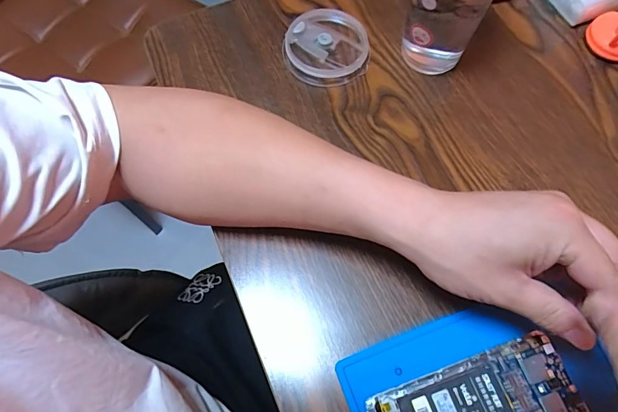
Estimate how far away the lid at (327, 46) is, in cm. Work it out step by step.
Edges: (283, 46), (369, 46)
Real size ≈ 8.4 cm
Size in the image = 369 - 283 = 86 px
Focal length ≈ 400 px
Distance from the camera = focal length * real size / size in the image = 400 * 8.4 / 86 = 39.1 cm
